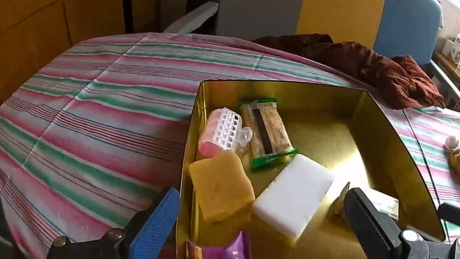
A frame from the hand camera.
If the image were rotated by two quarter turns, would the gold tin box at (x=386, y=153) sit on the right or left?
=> left
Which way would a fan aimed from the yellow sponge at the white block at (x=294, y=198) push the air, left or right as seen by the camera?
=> right
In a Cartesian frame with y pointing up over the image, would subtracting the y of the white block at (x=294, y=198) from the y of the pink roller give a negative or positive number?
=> positive
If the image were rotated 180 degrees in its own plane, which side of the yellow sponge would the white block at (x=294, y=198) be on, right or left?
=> left
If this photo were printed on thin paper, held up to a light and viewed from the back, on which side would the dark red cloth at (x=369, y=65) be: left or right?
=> left
